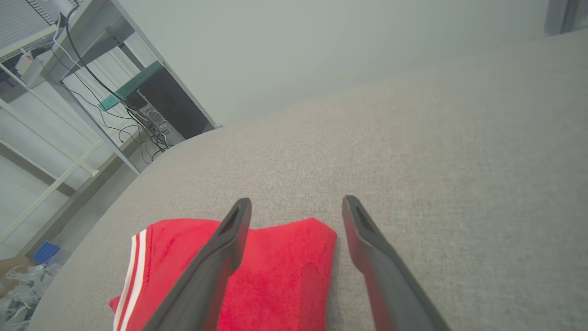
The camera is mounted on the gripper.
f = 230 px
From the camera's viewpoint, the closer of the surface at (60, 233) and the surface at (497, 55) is the surface at (497, 55).
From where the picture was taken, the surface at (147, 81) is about 41 inches away.
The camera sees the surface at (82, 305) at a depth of 12 inches.
